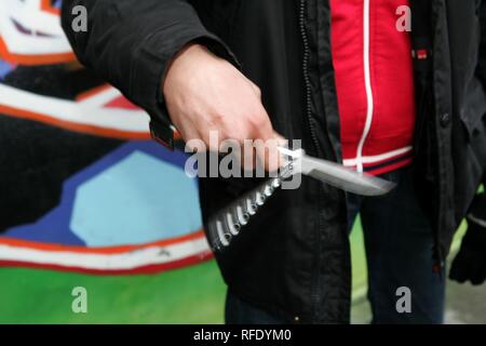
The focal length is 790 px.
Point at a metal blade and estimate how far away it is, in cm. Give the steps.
Pixel: (345, 177)
Edge pixels: (301, 163), (390, 190)
Span in the image = sqrt((390 - 301)^2 + (190 - 163)^2) = 93 px
Physical span ≈ 10.0 cm
Depth = focal length * physical span / span in the image = 790 * 10.0 / 93 = 84.9 cm
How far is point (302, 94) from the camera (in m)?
0.94
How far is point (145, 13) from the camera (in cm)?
78.8
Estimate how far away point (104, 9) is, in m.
0.81
